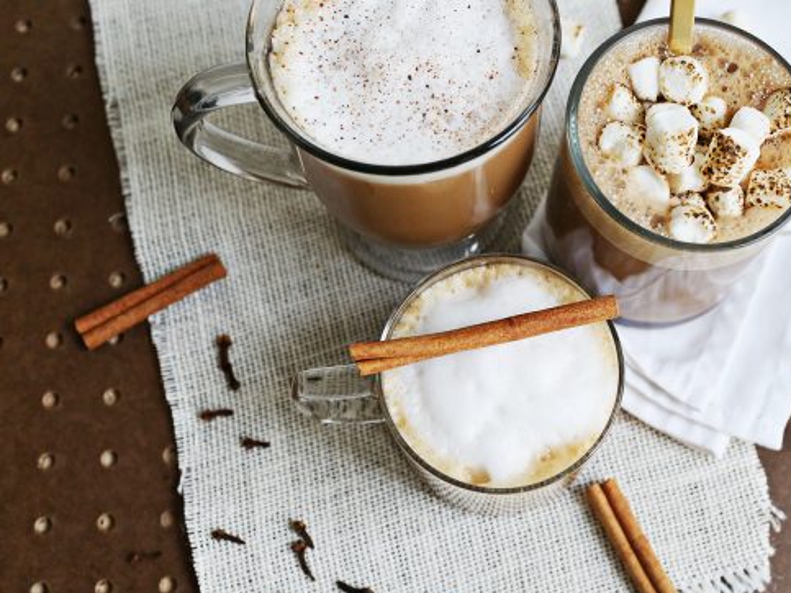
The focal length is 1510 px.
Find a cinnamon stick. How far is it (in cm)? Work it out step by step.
Location: (480, 336)
Edge pixels: (356, 362), (614, 307)
Span in pixels = sqrt((614 - 356)**2 + (362 - 307)**2) = 264 px
Actual span ~ 8.4 cm
Distance = focal length * actual span / span in pixels = 1510 * 8.4 / 264 = 48.0 cm
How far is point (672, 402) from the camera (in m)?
0.53
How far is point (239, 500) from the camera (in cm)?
52.8
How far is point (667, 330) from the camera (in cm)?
53.3
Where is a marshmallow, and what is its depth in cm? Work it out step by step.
Location: (670, 138)
Edge pixels: (670, 172), (672, 107)
Span in pixels = sqrt((672 - 670)**2 + (172 - 107)**2) = 65 px
Actual span ~ 2.0 cm
Distance = focal length * actual span / span in pixels = 1510 * 2.0 / 65 = 46.5 cm
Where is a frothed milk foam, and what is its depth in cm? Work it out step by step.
Location: (503, 382)
Edge pixels: (385, 372), (616, 392)
Span in pixels = sqrt((616 - 385)**2 + (392 - 372)**2) = 232 px
Actual span ~ 7.5 cm
Distance = focal length * actual span / span in pixels = 1510 * 7.5 / 232 = 48.8 cm
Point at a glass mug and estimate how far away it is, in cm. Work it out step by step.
Location: (372, 408)
Edge pixels: (300, 372), (592, 454)
Span in pixels = sqrt((592 - 300)**2 + (454 - 372)**2) = 303 px
Actual span ~ 10.3 cm
Distance = focal length * actual span / span in pixels = 1510 * 10.3 / 303 = 51.3 cm
